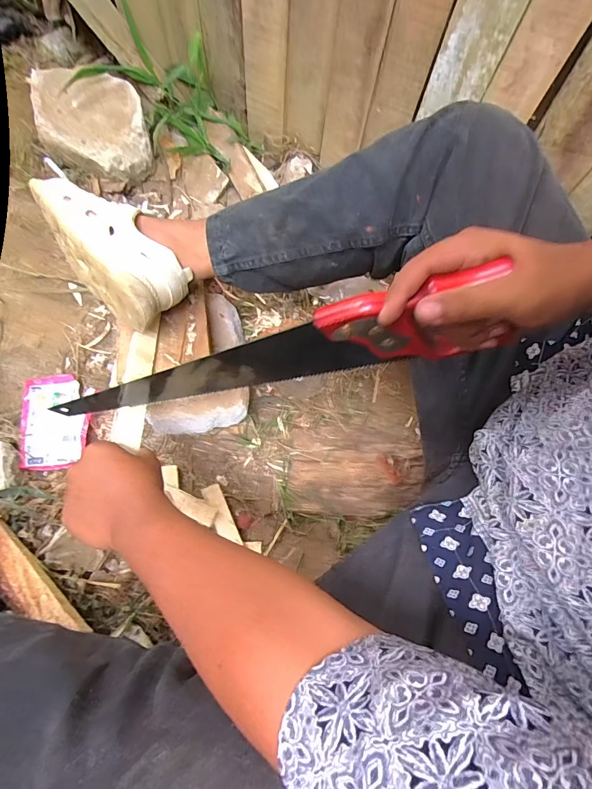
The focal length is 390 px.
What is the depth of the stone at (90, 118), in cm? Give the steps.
Edge pixels: (34, 125), (146, 125)
True size ≈ 21.5 cm
Size in the image = 146 - 34 = 112 px
Distance = focal length * true size / size in the image = 390 * 21.5 / 112 = 74.9 cm
